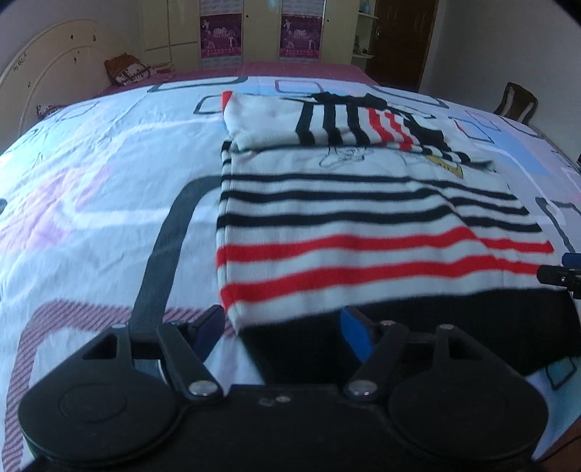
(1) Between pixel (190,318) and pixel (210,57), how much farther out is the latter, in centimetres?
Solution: 176.4cm
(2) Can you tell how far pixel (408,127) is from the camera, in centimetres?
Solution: 36.4cm
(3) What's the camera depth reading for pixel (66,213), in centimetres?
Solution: 21.5cm
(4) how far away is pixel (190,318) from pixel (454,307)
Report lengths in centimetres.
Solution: 18.6cm
